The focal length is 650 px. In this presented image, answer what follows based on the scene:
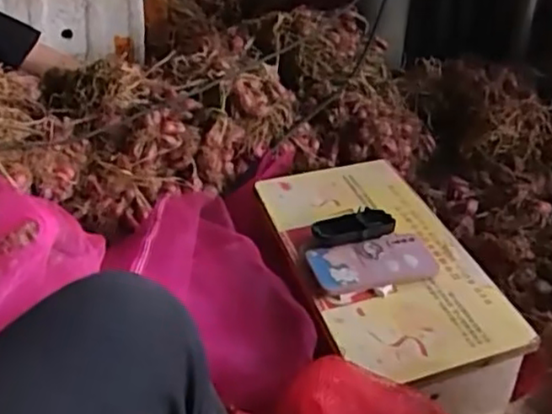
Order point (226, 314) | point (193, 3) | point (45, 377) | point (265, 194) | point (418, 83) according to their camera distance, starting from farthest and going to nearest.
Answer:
1. point (193, 3)
2. point (418, 83)
3. point (265, 194)
4. point (226, 314)
5. point (45, 377)

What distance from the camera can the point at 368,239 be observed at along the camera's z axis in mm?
909

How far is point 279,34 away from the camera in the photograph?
137.2cm

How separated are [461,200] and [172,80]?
0.58 m

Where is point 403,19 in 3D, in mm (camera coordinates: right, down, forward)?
(320, -471, 1582)

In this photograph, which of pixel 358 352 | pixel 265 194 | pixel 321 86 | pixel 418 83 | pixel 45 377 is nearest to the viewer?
pixel 45 377

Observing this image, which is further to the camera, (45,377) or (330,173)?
(330,173)

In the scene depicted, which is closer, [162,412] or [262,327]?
[162,412]

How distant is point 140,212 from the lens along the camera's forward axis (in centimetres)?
104.8

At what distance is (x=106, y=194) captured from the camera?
41.12 inches

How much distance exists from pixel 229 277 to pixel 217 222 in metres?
0.09

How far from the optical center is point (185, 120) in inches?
43.38

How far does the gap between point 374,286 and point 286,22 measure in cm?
71.8

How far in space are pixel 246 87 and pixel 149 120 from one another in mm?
181

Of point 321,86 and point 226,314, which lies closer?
point 226,314

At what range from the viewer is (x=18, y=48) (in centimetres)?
149.6

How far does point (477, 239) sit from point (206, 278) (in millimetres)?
482

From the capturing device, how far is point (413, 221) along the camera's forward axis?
98.1 cm

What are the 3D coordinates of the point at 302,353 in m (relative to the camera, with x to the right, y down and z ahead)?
(0.031, 0.169, 0.807)

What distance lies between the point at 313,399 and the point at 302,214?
0.41 meters

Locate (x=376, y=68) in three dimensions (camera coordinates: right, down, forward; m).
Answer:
(0.235, -0.327, 1.496)

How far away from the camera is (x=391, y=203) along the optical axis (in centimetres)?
101.3

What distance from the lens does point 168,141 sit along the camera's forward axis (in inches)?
42.16
